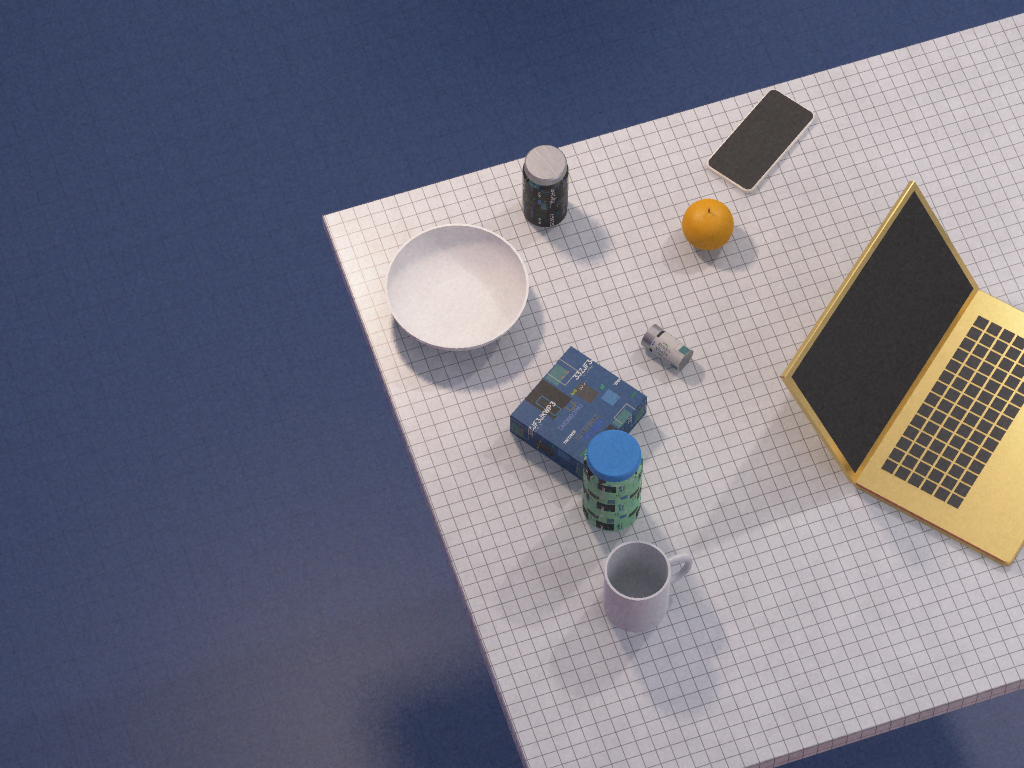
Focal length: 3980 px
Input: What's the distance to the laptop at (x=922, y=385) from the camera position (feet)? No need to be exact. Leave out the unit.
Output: 17
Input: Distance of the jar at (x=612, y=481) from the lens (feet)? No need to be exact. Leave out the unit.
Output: 16
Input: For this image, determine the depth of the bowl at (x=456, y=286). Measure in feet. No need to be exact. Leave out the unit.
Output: 17
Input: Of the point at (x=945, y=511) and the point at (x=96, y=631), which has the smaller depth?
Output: point at (x=945, y=511)
